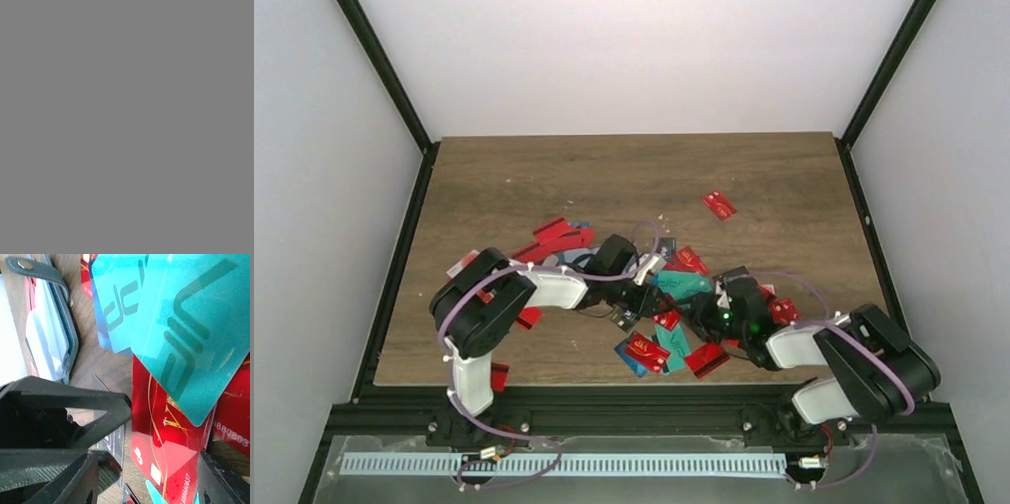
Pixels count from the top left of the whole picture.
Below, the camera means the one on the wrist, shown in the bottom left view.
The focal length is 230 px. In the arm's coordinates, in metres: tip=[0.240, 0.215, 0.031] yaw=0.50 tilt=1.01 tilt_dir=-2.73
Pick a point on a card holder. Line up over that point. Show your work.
Card holder: pixel (53, 323)
Going straight down, the gripper lands at: (183, 452)
Gap right in the picture ≈ -0.171 m
Gap up in the picture ≈ 0.041 m
Picture right, in the arm's axes = (cos(yaw), sin(yaw)) = (cos(0.50), sin(0.50)) = (0.878, 0.479)
Picture up, in the arm's axes = (-sin(yaw), cos(yaw)) = (-0.479, 0.878)
Move = gap right × picture right + gap up × picture up = -0.171 × (0.878, 0.479) + 0.041 × (-0.479, 0.878) = (-0.170, -0.046) m
Target = tip + move = (0.240, 0.215) + (-0.170, -0.046) = (0.070, 0.169) m
Distance to move = √((-0.170)² + (-0.046)²) = 0.176 m
Lined up already (within 0.02 m)? 0.176 ≥ 0.02, so no
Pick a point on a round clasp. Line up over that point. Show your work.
Round clasp: pixel (25, 265)
Going straight down, the gripper lands at: (183, 452)
Gap right in the picture ≈ -0.133 m
Gap up in the picture ≈ 0.086 m
Picture right, in the arm's axes = (cos(yaw), sin(yaw)) = (cos(0.50), sin(0.50)) = (0.878, 0.479)
Picture up, in the arm's axes = (-sin(yaw), cos(yaw)) = (-0.479, 0.878)
Move = gap right × picture right + gap up × picture up = -0.133 × (0.878, 0.479) + 0.086 × (-0.479, 0.878) = (-0.158, 0.012) m
Target = tip + move = (0.240, 0.215) + (-0.158, 0.012) = (0.082, 0.227) m
Distance to move = √((-0.158)² + 0.012²) = 0.158 m
Lined up already (within 0.02 m)? 0.158 ≥ 0.02, so no
